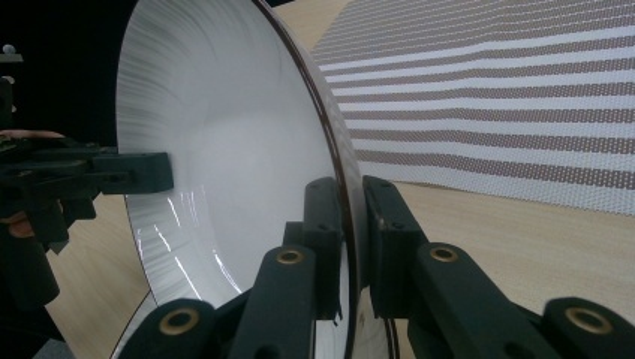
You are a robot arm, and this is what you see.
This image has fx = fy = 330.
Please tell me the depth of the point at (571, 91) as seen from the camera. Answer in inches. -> 8
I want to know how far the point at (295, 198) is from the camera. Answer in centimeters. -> 15
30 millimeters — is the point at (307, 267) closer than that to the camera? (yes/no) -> No.
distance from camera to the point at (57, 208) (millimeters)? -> 188
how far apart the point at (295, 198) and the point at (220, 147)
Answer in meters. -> 0.06
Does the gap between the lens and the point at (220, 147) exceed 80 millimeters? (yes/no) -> Yes.
